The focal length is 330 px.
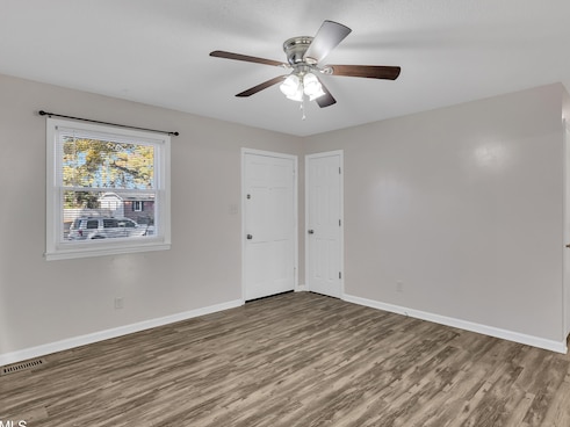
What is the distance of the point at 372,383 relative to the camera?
264cm

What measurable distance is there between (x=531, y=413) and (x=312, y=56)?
2.77 m

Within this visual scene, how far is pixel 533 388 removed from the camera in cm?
252

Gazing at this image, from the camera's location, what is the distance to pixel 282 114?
4101 mm

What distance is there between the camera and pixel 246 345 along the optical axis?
3387mm

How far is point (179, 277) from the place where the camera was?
13.3ft

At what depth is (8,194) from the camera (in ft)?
9.82

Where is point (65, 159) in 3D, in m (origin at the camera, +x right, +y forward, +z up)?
(-2.15, 3.27, 0.53)

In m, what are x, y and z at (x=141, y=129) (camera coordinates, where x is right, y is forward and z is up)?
(-1.60, 3.68, 0.94)

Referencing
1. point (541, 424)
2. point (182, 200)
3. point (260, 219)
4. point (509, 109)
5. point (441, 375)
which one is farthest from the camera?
point (260, 219)

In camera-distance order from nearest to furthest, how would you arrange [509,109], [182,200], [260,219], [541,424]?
[541,424] → [509,109] → [182,200] → [260,219]

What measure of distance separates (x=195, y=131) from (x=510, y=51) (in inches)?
131

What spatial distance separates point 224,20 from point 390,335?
3312 mm

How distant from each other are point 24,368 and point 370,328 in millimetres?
3307

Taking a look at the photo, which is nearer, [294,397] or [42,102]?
[294,397]

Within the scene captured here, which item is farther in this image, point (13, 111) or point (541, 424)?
point (13, 111)

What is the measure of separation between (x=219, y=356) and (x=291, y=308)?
159 cm

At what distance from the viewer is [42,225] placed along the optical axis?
3.15 meters

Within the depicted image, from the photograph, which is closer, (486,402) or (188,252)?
(486,402)

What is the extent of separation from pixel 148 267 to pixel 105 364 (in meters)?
1.08

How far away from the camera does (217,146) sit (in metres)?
4.39

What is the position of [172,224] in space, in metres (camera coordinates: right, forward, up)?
(-1.34, 3.99, -0.13)

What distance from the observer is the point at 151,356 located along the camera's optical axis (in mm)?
3158
